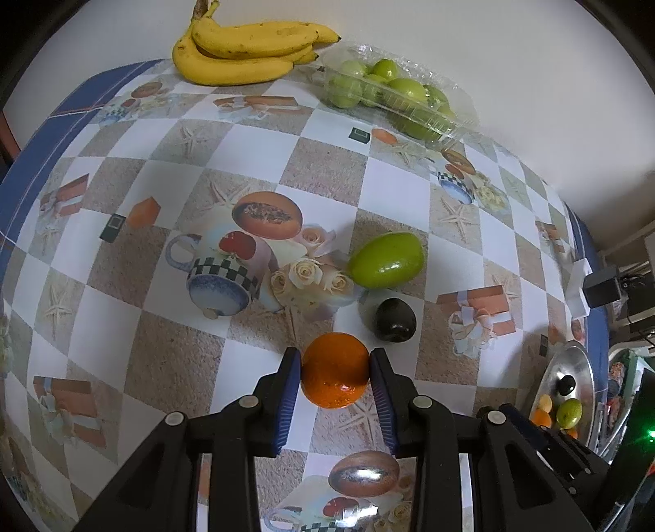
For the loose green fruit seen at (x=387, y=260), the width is 3cm.
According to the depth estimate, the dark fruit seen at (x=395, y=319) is 15cm from the camera.
